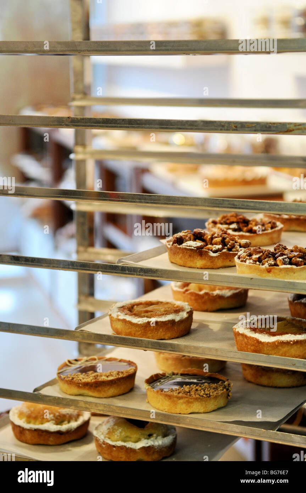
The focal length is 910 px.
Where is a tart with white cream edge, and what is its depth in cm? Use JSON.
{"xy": [204, 249], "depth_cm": 121.2}
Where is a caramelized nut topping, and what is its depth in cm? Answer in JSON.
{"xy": [210, 240], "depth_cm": 124.2}
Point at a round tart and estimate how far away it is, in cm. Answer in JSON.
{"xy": [188, 391], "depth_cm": 118.3}
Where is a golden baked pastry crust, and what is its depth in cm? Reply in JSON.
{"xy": [187, 400], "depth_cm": 116.4}
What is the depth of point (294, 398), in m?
1.216
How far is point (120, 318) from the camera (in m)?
1.227
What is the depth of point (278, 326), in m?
1.207
